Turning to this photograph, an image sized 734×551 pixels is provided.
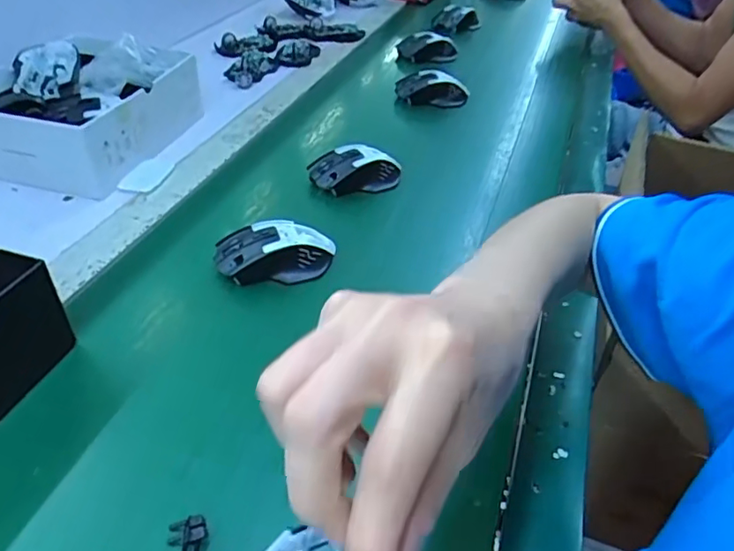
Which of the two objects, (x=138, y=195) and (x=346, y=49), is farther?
(x=346, y=49)

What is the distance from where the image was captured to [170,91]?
73.0 cm

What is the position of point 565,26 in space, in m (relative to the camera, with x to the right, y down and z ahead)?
(0.361, -0.454, 1.051)

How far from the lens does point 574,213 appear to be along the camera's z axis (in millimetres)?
384

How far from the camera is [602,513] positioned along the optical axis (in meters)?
0.633

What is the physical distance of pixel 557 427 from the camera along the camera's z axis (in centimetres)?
43.6

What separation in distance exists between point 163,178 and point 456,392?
0.609 meters

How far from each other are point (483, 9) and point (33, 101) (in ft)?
2.884

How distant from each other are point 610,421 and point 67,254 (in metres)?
0.563

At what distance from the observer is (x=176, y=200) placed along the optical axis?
652mm

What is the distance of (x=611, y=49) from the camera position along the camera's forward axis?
41.26 inches

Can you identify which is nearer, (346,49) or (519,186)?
(519,186)

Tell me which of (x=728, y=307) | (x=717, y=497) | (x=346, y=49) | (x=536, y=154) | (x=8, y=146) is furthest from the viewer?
(x=346, y=49)

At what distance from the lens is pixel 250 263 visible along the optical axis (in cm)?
52.5

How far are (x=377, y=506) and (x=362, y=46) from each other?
0.998 metres

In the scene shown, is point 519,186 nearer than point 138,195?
No

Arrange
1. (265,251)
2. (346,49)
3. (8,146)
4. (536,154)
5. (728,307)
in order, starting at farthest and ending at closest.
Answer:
1. (346,49)
2. (536,154)
3. (8,146)
4. (265,251)
5. (728,307)

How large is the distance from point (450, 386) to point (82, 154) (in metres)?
0.579

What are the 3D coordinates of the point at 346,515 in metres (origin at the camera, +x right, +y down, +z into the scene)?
(-0.006, 0.072, 0.173)

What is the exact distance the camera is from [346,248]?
67.2 cm

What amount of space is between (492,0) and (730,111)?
538 millimetres

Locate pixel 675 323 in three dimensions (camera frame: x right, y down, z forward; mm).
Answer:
(169, 26, 317)

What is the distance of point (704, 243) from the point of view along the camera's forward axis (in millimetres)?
306
